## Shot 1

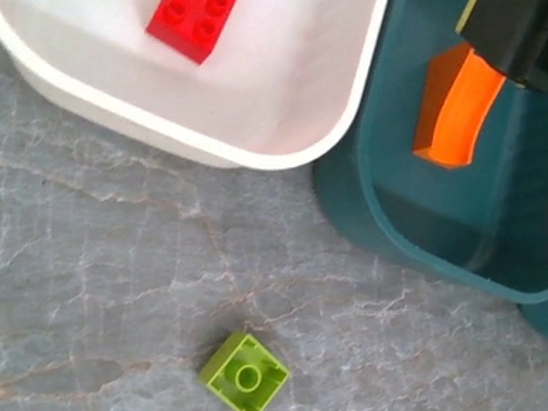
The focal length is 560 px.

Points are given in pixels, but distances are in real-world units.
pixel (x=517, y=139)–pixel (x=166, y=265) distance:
255 mm
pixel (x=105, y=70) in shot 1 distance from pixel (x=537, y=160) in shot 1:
271 mm
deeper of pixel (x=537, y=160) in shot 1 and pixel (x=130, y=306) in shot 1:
Pixel (x=537, y=160) in shot 1
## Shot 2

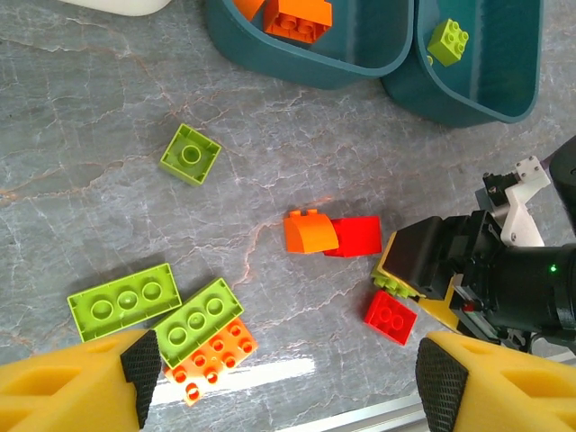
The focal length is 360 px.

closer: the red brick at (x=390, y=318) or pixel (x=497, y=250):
Pixel (x=497, y=250)
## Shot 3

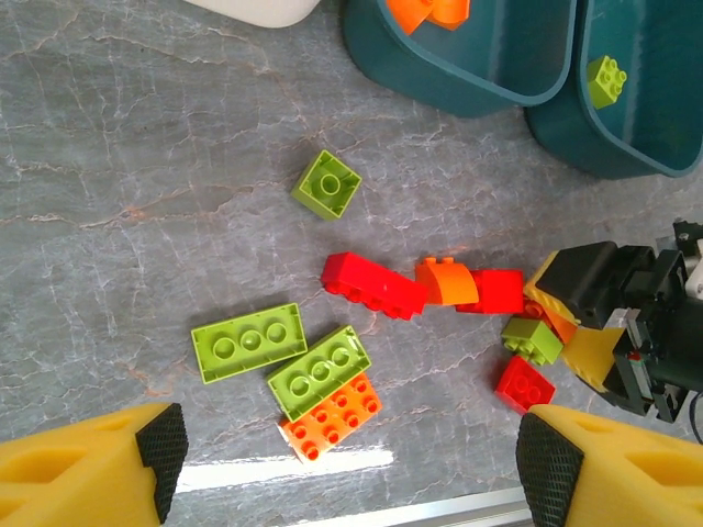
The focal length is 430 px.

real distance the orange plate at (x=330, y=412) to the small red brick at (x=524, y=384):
158 mm
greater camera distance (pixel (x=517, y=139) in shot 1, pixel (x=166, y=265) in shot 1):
Pixel (x=517, y=139) in shot 1
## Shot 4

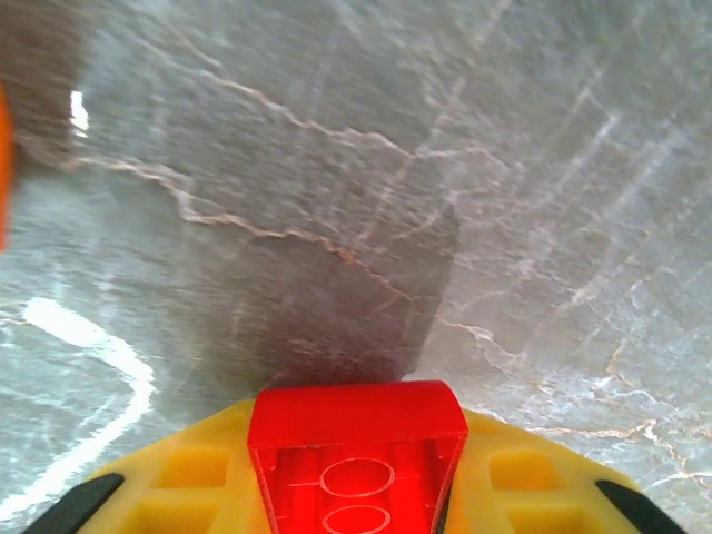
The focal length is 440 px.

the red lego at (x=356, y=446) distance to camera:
69 mm
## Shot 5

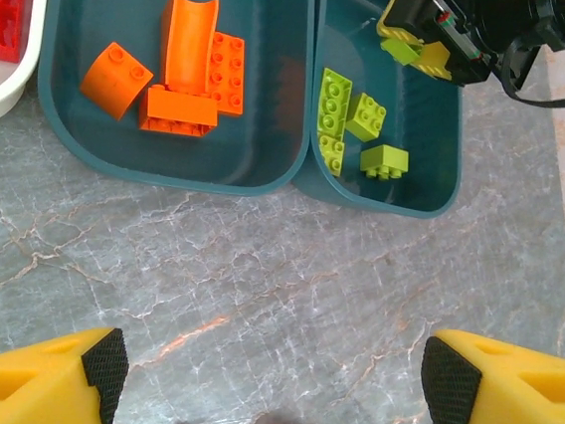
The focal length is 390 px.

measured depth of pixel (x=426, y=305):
408 mm
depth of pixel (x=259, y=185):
248 mm
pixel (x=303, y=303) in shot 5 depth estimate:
333 mm
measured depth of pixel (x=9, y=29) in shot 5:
220 mm
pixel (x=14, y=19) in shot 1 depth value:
258 mm
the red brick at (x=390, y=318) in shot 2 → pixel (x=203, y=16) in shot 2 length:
295 mm
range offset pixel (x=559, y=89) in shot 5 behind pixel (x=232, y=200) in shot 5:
308 mm
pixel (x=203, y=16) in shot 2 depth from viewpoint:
276 mm
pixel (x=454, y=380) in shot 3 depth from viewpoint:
329 mm
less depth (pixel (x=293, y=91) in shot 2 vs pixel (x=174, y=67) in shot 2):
Pixel (x=174, y=67) in shot 2
